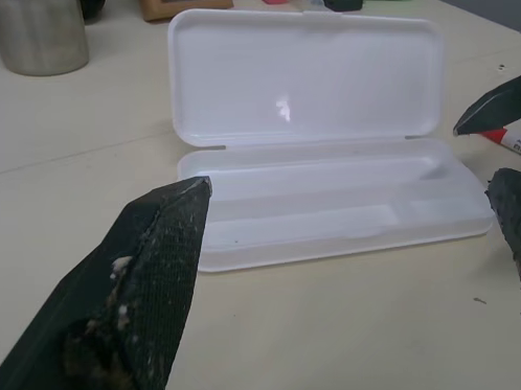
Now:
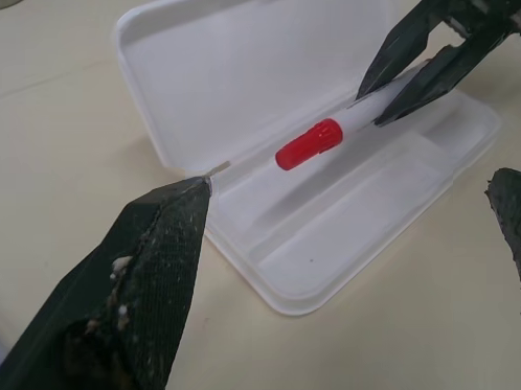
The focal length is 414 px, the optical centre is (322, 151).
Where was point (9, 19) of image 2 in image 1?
[66, 84]
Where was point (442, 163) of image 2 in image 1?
[515, 289]
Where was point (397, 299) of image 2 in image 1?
out of view
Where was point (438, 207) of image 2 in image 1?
[516, 346]
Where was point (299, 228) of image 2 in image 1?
[353, 358]
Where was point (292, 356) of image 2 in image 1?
out of view
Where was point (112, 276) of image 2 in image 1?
on the gripper
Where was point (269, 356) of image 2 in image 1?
out of view
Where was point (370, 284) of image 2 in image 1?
out of view
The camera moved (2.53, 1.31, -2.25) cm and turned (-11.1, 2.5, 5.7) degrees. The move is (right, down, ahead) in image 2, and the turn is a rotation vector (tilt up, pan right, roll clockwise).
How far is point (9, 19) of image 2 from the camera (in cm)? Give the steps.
In image 1: (66, 84)
Lens distortion: too large to triangulate
Depth ~ 35.7 cm
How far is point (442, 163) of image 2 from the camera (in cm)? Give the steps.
In image 1: (515, 289)
Lens distortion: small
Without the rotation = (515, 289) rotated by (11.1, -2.5, -5.7) degrees = (495, 185)
Shift in x = 495 - 442 = 53 px
Pixels from centre = 495 - 322 = 173 px
Depth = (focal length * move right - pixels from centre * move ahead) / shift = (414 * 2.53 - 173 * (-2.25)) / 53 = (1047.42 - (-389.25)) / 53 = 1436.67 / 53 = 27.1 cm
